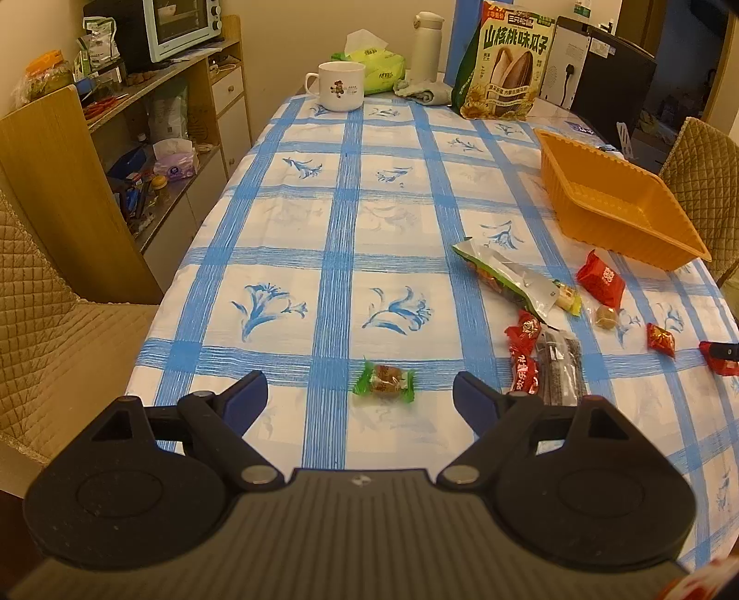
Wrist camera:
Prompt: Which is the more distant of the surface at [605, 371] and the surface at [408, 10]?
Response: The surface at [408, 10] lies farther out.

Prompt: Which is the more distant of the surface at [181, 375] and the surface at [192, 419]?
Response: The surface at [181, 375] lies farther out.

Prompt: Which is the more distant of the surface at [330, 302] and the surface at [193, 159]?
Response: The surface at [193, 159] lies farther out.

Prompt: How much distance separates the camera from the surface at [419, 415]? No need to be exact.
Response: That's 23 cm.

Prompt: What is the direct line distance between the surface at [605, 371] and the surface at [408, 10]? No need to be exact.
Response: Best guess: 130 cm.

